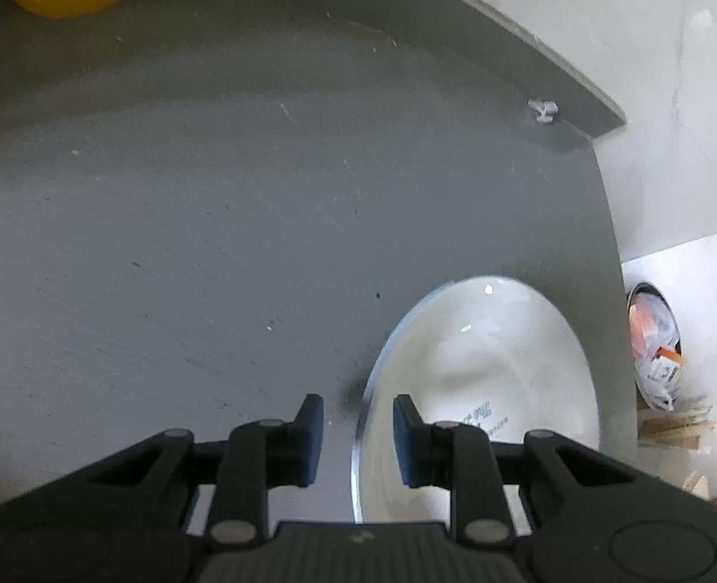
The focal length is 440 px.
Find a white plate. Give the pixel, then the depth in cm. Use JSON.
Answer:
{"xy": [489, 368], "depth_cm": 21.1}

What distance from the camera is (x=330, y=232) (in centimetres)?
20.0

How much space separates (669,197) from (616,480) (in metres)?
0.672

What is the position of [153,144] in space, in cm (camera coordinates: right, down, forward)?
(-8.9, -6.4, 16.5)

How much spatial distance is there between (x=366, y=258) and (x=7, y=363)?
0.164 meters

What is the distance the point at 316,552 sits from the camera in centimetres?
5.4

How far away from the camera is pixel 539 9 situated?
256 millimetres

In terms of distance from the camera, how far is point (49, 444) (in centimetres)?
11.8

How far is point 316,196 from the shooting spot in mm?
201

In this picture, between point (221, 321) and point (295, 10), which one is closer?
point (221, 321)

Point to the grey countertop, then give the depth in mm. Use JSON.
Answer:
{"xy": [162, 216], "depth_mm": 161}

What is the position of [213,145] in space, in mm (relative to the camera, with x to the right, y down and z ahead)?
(-65, -66, 179)

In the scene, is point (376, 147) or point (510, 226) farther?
point (510, 226)

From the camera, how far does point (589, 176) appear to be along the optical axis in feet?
1.205

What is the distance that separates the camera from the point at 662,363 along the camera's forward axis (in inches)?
23.64

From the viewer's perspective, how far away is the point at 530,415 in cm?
21.8

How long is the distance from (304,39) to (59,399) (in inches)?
8.76

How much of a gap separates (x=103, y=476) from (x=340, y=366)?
125 millimetres
